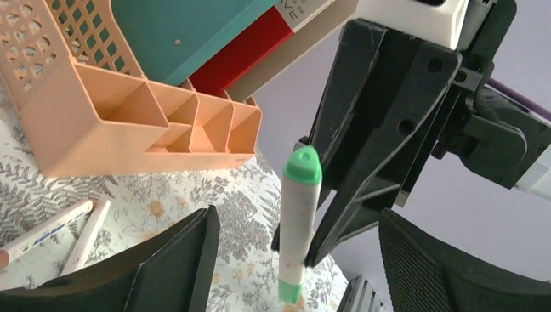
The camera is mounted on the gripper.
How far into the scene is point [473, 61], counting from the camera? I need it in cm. around 24.5 centimeters
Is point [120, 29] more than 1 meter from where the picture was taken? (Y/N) N
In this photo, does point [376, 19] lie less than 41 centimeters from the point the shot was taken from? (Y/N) Y
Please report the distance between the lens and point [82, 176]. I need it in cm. around 37.7 centimeters
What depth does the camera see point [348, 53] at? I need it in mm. around 190 millimeters
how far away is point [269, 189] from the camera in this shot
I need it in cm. around 67.7 centimeters
